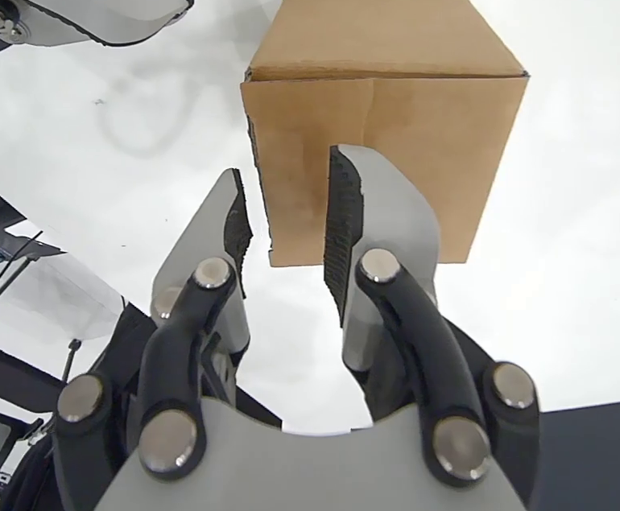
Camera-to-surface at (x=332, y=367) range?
419 mm
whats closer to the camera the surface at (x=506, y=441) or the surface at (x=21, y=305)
The surface at (x=506, y=441)
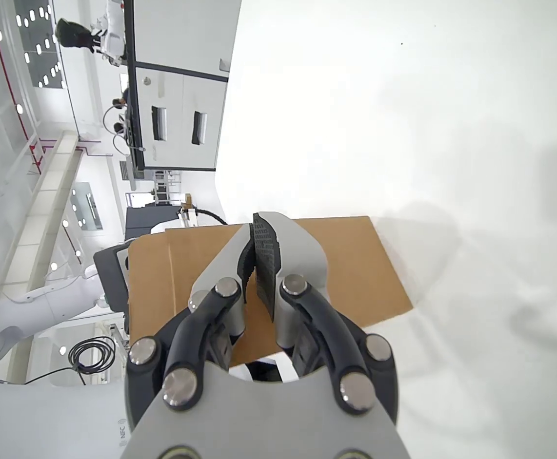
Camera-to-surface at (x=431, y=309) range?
156 mm
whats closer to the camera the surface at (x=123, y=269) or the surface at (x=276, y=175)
The surface at (x=123, y=269)
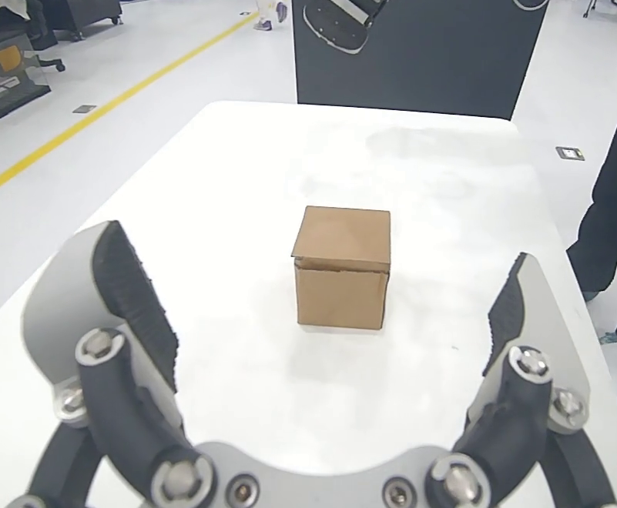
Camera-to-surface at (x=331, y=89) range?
1230 mm
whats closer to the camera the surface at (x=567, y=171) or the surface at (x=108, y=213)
The surface at (x=108, y=213)
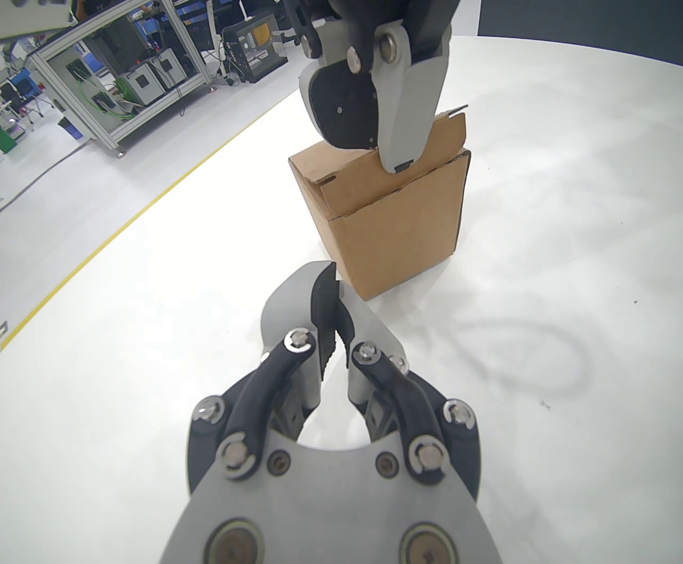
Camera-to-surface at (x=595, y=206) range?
186 mm
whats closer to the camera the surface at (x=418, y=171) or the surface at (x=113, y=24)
The surface at (x=418, y=171)
